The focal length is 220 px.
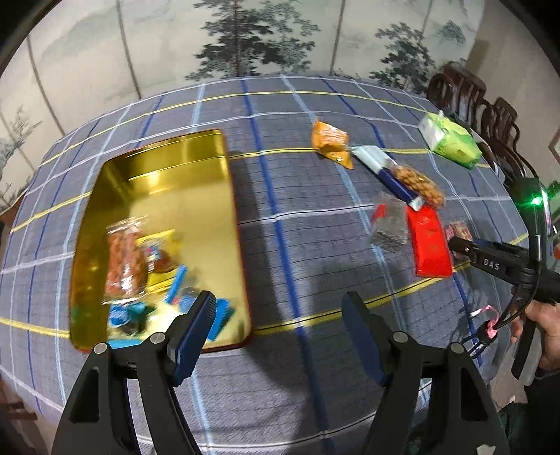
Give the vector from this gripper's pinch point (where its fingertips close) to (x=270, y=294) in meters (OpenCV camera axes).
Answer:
(-0.008, 0.016, 0.060)

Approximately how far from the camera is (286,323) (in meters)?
0.18

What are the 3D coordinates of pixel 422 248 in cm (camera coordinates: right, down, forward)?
(16.3, 1.2, 20.7)

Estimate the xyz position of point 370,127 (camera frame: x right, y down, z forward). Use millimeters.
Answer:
(169, -204, 336)

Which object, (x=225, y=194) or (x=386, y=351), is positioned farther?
(x=225, y=194)

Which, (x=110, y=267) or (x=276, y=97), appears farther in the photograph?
(x=276, y=97)

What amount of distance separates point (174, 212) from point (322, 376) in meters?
0.23

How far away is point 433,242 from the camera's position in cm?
21.1

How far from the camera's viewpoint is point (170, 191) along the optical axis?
242 millimetres

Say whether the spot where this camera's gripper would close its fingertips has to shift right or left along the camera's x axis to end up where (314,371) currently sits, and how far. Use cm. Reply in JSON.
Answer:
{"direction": "right", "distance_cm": 3.0}

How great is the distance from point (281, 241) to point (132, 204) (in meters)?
0.20

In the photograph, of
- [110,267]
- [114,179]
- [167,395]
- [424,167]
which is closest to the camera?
[167,395]

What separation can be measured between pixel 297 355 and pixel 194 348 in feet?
0.38

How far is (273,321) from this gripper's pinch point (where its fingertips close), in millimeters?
62

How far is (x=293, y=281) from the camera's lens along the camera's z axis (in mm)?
197

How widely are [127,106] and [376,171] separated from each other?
0.60 metres

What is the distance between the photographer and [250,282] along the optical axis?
19.5 cm

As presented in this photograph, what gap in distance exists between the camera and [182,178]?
9.94 inches

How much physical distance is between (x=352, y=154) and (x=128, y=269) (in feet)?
1.05

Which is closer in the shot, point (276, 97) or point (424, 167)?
point (424, 167)

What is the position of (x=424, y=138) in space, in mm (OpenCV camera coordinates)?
(312, -214, 352)

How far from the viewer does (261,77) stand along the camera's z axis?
1.439ft

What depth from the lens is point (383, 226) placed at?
0.20 metres

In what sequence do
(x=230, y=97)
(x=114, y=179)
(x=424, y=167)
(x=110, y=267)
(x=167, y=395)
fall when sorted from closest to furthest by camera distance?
(x=167, y=395) < (x=110, y=267) < (x=114, y=179) < (x=424, y=167) < (x=230, y=97)

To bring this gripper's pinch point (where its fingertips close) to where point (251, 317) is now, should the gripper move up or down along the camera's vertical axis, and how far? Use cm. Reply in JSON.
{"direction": "down", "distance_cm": 3.6}

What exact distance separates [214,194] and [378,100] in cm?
47.5

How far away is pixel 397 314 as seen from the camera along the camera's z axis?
184 mm
